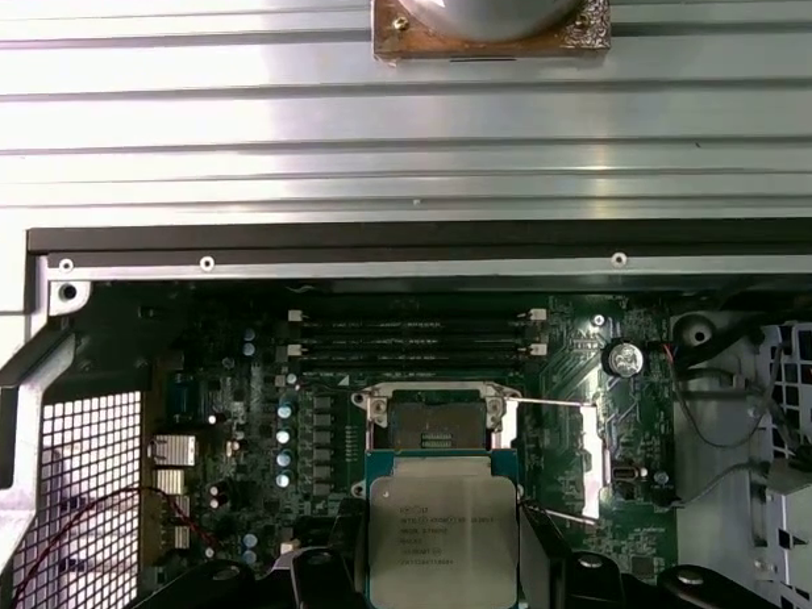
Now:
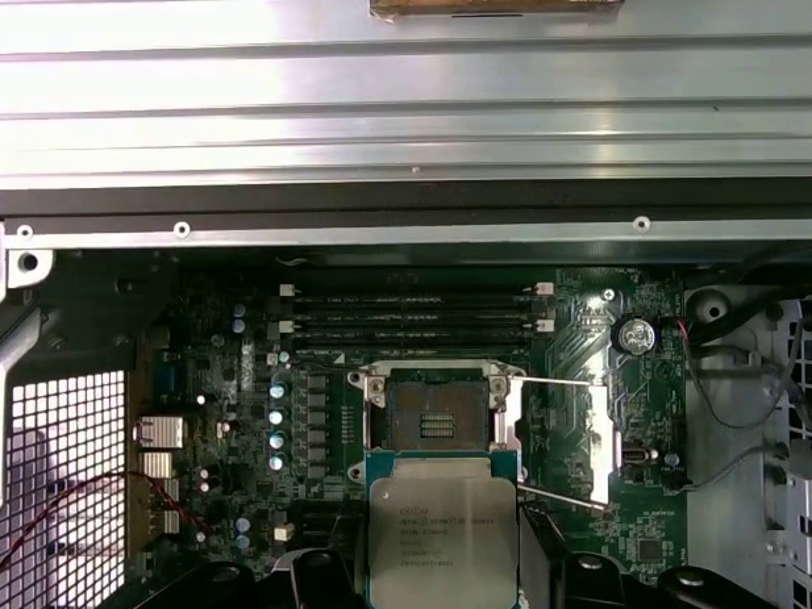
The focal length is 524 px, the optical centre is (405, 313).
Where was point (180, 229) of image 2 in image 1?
[206, 263]
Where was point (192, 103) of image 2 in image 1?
[207, 139]
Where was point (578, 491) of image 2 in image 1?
[572, 508]
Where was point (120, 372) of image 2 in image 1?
[137, 393]
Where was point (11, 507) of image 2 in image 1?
[39, 518]
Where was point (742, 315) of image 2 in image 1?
[726, 339]
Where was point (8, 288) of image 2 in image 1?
[49, 316]
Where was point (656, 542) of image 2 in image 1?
[647, 558]
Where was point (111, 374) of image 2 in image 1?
[129, 394]
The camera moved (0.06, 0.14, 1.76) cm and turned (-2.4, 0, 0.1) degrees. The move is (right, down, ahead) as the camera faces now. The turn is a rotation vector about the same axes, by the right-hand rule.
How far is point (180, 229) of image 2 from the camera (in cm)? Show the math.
In image 1: (206, 263)
Lens distortion: small
With the camera's turn undone = (206, 263) rotated by (2.4, 0, -0.1) degrees = (205, 241)
Disparity in x = 205 - 180 = 25 px
Pixels from centre = 205 - 405 = -200 px
Depth = (focal length · move right - pixels from centre · move ahead) / disparity = (524 · 0.06 - (-200) · 1.76) / 25 = (31.44 - (-352)) / 25 = 383.44 / 25 = 15.3 cm
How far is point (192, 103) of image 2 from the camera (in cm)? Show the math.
In image 1: (207, 139)
Lens distortion: small
With the camera's turn undone = (207, 139) rotated by (2.4, 0, -0.1) degrees = (204, 115)
Disparity in x = 204 - 192 = 12 px
Pixels from centre = 204 - 405 = -201 px
Depth = (focal length · move right - pixels from centre · move ahead) / disparity = (524 · 0.06 - (-201) · 1.76) / 12 = (31.44 - (-353.76)) / 12 = 385.2 / 12 = 32.1 cm
